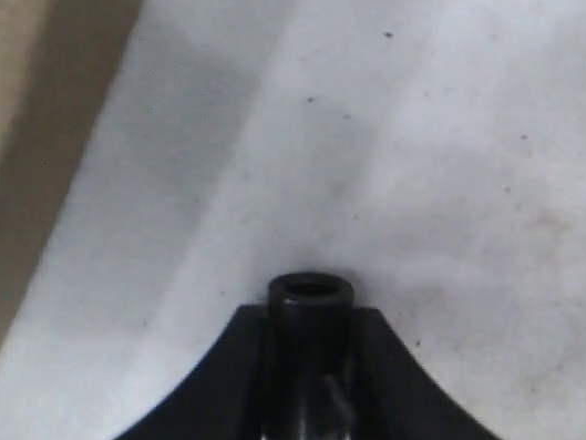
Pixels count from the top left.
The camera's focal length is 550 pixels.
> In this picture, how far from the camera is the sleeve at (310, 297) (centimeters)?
11.1 centimeters
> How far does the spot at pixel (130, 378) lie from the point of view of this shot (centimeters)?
14.0 centimeters
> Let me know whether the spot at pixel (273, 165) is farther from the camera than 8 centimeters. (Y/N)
Y
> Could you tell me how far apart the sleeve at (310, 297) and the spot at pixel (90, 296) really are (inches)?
2.3 inches
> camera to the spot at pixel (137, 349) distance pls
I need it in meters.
0.138 meters
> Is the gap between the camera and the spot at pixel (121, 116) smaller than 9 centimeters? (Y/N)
N
